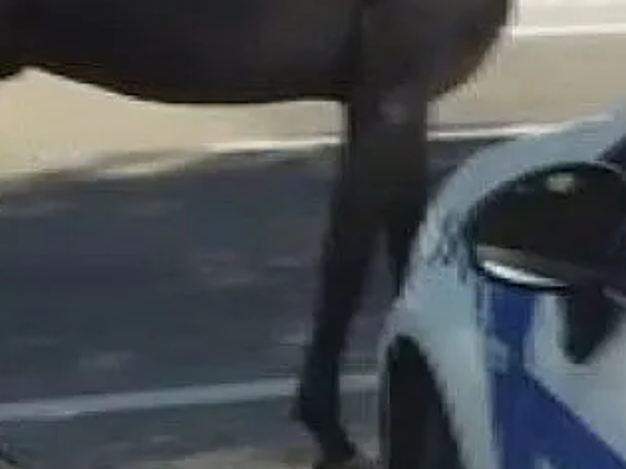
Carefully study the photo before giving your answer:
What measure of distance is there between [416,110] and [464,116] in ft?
25.0

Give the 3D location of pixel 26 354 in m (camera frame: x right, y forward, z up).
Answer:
(-0.83, 9.00, -0.35)

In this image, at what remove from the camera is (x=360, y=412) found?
26.4 feet

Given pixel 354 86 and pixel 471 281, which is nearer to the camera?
pixel 471 281

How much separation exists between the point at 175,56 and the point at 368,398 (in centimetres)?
146

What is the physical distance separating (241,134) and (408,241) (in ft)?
22.6

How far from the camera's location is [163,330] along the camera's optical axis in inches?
366

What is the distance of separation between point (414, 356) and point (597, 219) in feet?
3.52

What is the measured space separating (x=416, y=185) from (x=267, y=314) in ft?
7.96

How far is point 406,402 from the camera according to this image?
5380mm

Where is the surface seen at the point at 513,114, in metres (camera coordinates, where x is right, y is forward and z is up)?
(0.97, 14.86, 0.58)

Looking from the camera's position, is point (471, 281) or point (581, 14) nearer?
point (471, 281)

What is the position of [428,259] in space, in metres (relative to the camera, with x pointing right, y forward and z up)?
(0.20, 5.38, -0.04)

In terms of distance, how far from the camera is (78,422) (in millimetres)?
8033

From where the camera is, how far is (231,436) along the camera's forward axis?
782 cm

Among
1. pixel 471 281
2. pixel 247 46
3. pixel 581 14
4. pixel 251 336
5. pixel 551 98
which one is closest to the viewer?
pixel 471 281

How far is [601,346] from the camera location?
416 centimetres

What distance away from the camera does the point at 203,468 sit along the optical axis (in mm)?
7509

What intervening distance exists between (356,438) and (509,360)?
3216 millimetres

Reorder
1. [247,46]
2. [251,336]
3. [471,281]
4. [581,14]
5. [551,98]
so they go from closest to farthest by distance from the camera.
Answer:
[471,281] → [247,46] → [251,336] → [551,98] → [581,14]

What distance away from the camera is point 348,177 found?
714cm

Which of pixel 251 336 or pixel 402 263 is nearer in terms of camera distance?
pixel 402 263

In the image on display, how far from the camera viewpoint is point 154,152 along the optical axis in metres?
13.7
